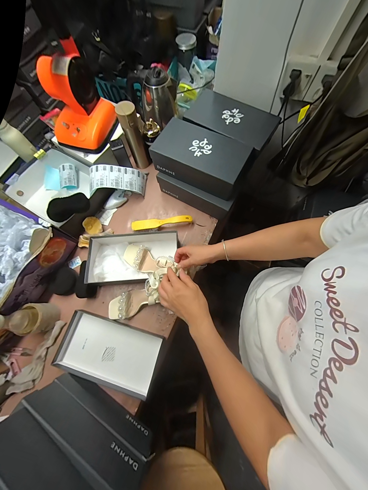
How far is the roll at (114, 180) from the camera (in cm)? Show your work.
Edges: (89, 179), (146, 180)
Physical size across the line of sight ≈ 22.5 cm
Size in the image = √((146 - 89)² + (180 - 179)²) = 57 px
Focal length ≈ 170 px
Depth = focal length × physical size / size in the image = 170 × 22.5 / 57 = 67.1 cm
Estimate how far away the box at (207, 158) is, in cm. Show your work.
Edges: (157, 138), (243, 175)
Physical size across the line of sight ≈ 32.1 cm
Size in the image = √((243 - 157)² + (175 - 138)²) = 94 px
Depth = focal length × physical size / size in the image = 170 × 32.1 / 94 = 58.1 cm
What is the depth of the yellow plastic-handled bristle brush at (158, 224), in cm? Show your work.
Edges: (131, 226), (193, 219)
Physical size across the line of sight ≈ 23.8 cm
Size in the image = √((193 - 131)² + (226 - 219)²) = 62 px
Depth = focal length × physical size / size in the image = 170 × 23.8 / 62 = 65.3 cm
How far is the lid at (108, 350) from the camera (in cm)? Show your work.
Edges: (63, 337), (155, 369)
Physical size across the line of sight ≈ 30.6 cm
Size in the image = √((155 - 63)² + (369 - 337)²) = 97 px
Depth = focal length × physical size / size in the image = 170 × 30.6 / 97 = 53.6 cm
